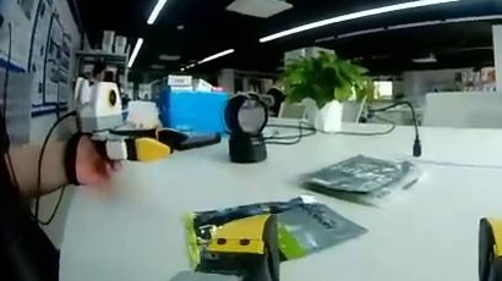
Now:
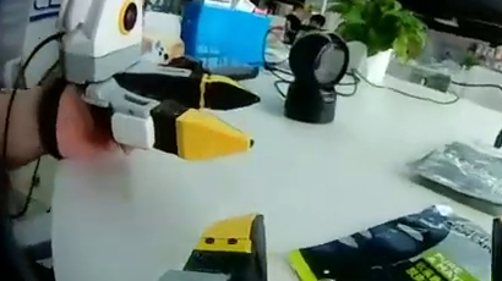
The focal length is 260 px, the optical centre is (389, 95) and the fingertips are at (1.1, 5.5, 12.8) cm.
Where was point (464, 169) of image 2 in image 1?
[350, 173]
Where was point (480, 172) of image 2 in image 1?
[363, 173]
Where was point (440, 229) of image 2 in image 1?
[286, 208]
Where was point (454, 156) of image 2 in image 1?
[347, 166]
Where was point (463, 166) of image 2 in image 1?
[350, 171]
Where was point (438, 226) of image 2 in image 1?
[288, 207]
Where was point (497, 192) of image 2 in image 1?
[368, 185]
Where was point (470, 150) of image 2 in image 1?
[369, 159]
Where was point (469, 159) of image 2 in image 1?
[359, 165]
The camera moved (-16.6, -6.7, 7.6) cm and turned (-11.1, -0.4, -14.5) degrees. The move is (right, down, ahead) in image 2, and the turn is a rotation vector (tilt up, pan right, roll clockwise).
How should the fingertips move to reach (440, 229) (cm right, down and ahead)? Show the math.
In image 1: (286, 208)
Lens distortion: too large to triangulate
Estimated depth ≈ 18.8 cm
Right of the camera ≈ 4.1 cm
Down from the camera ≈ 10.8 cm
Offset = (right, down, depth) - fingertips = (4.1, 10.8, 18.8) - (1.1, 5.5, 12.8) = (3.0, 5.3, 6.0) cm
Between the fingers? no
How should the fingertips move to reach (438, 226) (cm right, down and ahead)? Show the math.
In image 1: (288, 207)
Lens distortion: too large to triangulate
Estimated depth ≈ 19.2 cm
Right of the camera ≈ 4.1 cm
Down from the camera ≈ 10.8 cm
Offset = (right, down, depth) - fingertips = (4.1, 10.8, 19.2) - (1.1, 5.5, 12.8) = (3.0, 5.3, 6.4) cm
Between the fingers? no
